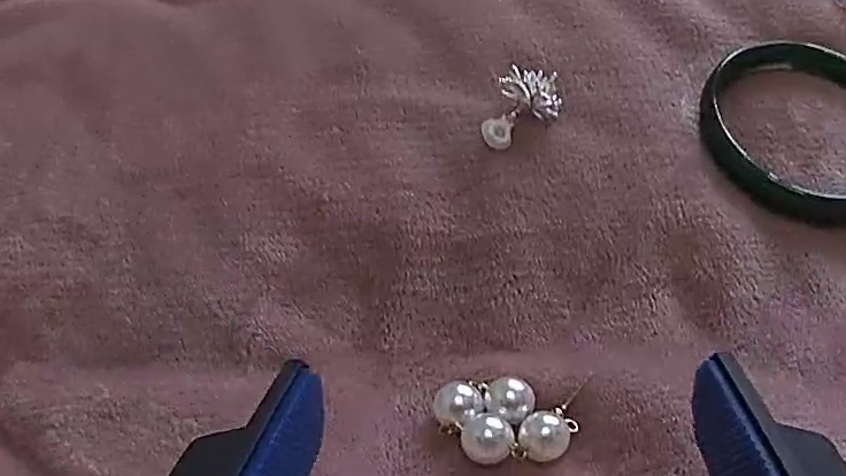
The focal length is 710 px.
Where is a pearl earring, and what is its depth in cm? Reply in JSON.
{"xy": [495, 417], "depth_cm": 15.2}
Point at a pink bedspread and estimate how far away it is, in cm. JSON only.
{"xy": [125, 91], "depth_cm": 23.3}
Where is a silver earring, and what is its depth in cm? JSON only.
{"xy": [535, 91], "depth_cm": 21.5}
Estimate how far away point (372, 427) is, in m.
0.156
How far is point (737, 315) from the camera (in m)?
0.175
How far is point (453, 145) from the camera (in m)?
0.207
